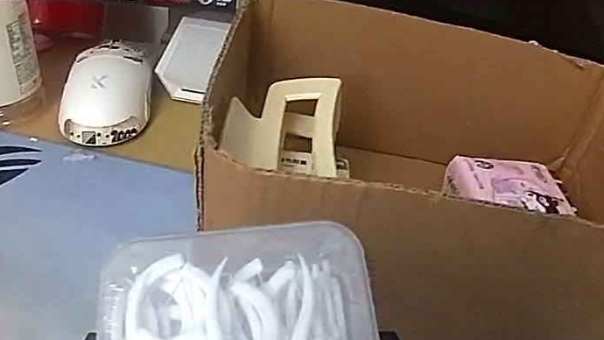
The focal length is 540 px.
Hey, how wide's the white mouse at (106, 105)? Report lengths in mm.
Answer:
60 millimetres.
farther from camera: the pink packet at (485, 180) or the cardboard box at (470, 279)?
Answer:
The pink packet.
So how far away from us is the white mouse at (106, 105) in this picture? Report lengths in mm.
Answer:
341 millimetres.
